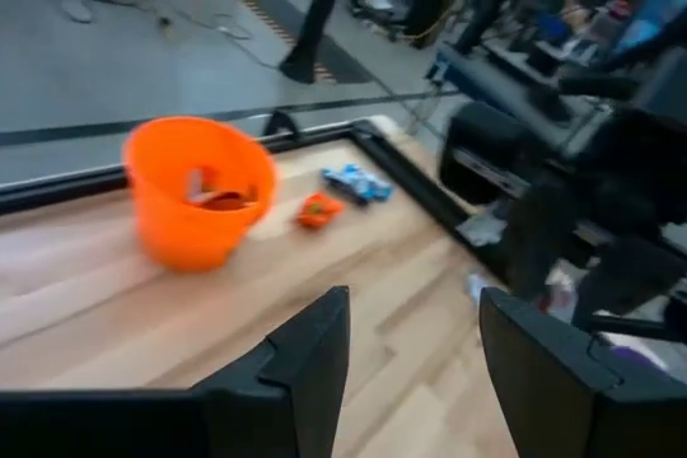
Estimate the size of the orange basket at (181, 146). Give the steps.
Real size ≈ 16.8 cm
Edge pixels: (190, 117), (218, 267)
Size in pixels = sqrt((218 - 190)^2 + (267 - 117)^2) = 153 px
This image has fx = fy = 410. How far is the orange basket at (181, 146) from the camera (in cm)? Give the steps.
Distance from the camera = focal length * real size / size in pixels = 410 * 16.8 / 153 = 45.0 cm
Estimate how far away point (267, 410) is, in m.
0.049
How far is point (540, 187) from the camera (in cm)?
19.9
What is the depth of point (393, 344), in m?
0.513
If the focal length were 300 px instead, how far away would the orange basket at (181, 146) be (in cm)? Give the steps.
Distance from the camera = focal length * real size / size in pixels = 300 * 16.8 / 153 = 32.9 cm
